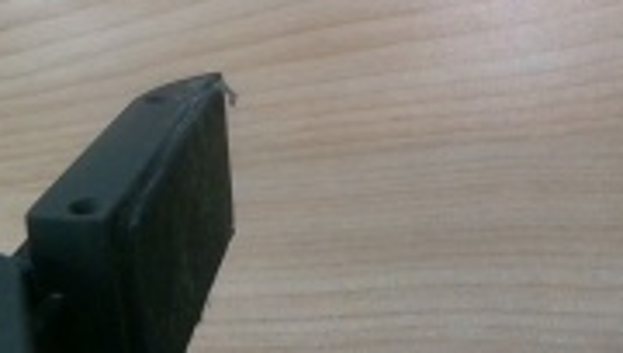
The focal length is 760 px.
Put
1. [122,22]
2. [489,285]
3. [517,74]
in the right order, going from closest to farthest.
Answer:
[489,285] → [517,74] → [122,22]

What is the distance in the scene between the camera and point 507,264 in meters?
0.134

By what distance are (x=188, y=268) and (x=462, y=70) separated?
0.095 m

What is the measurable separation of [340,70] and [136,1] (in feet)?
0.220

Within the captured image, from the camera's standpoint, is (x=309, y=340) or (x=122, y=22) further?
(x=122, y=22)

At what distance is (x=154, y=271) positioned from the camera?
0.078 metres

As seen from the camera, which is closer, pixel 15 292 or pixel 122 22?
pixel 15 292

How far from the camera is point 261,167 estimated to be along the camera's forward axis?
0.528ft

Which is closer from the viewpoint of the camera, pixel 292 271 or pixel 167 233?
pixel 167 233

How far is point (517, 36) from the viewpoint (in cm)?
16.5

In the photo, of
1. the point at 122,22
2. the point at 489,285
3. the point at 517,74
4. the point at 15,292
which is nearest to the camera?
the point at 15,292

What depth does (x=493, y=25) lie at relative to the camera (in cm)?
16.9

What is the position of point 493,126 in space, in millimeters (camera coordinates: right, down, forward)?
(38, -10, 152)

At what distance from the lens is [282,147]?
0.535 feet

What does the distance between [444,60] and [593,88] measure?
0.110 feet

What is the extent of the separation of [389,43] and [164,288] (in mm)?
107

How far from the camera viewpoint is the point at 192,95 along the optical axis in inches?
3.75

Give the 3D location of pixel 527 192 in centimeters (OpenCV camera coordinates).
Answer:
(4.1, 0.3, 14.1)

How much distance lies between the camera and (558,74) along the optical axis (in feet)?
0.512

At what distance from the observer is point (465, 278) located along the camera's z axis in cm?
13.5

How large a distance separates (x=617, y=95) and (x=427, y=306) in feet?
0.197

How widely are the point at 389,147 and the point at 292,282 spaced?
0.034 metres

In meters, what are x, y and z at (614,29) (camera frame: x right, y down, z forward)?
(0.068, -0.033, 0.160)
